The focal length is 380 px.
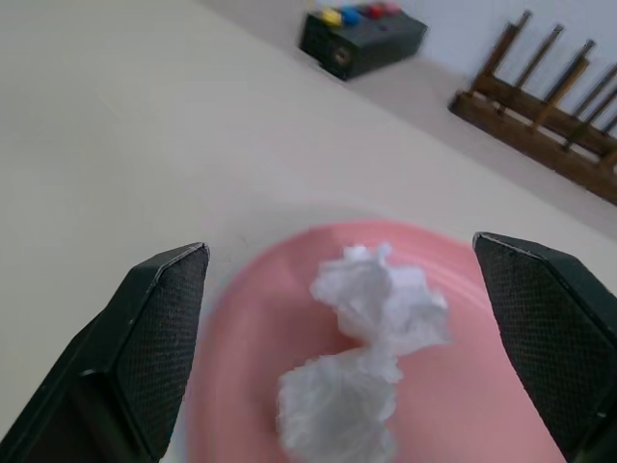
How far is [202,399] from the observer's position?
0.134 m

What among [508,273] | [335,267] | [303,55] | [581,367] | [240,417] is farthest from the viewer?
[303,55]

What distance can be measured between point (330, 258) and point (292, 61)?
0.286 m

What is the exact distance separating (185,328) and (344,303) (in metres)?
0.096

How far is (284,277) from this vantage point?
18.6 cm

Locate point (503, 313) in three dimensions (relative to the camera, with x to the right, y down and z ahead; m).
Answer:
(0.046, 0.019, 0.089)

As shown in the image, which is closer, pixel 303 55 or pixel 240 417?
pixel 240 417

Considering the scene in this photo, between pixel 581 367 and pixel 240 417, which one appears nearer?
pixel 581 367

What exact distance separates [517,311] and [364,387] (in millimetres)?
70

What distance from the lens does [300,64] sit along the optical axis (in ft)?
1.346

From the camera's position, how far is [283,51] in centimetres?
42.0

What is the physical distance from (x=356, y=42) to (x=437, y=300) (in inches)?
12.75

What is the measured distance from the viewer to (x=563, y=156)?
39.7cm

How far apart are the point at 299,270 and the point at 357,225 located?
46 millimetres

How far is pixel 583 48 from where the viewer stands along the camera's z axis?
17.00 inches

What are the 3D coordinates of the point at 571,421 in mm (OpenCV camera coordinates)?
(46, 33, 65)

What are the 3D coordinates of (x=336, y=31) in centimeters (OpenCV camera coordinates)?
(3.3, -21.1, 40.3)

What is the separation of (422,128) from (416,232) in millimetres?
199

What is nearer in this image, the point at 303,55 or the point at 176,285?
the point at 176,285

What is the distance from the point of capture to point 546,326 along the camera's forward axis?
2.83 inches

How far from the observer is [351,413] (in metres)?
0.132

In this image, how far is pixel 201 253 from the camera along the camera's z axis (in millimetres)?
99

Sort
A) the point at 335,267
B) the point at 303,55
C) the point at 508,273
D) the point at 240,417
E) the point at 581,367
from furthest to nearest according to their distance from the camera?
the point at 303,55 > the point at 335,267 > the point at 240,417 > the point at 508,273 > the point at 581,367
